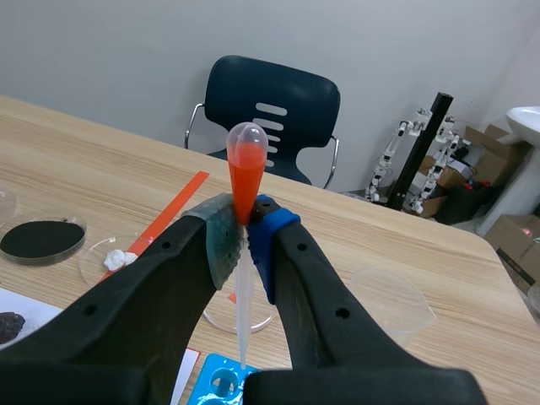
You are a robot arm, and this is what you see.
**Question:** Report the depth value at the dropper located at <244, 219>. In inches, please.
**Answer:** around 4.6 inches

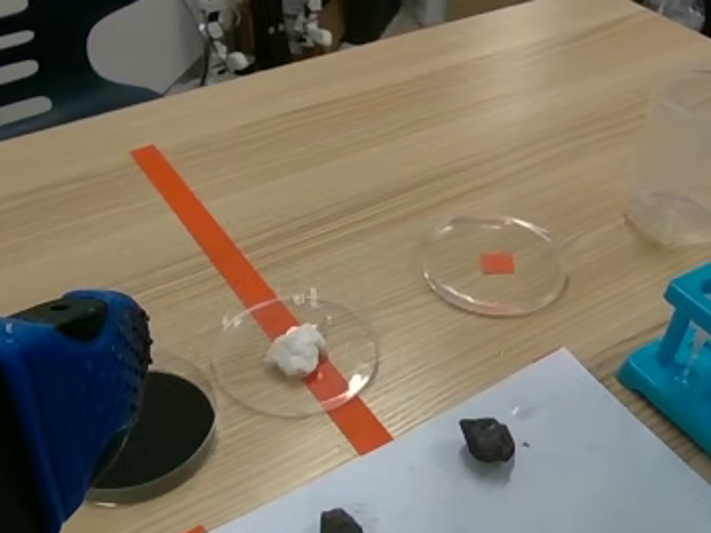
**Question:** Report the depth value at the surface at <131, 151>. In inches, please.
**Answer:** around 22.8 inches

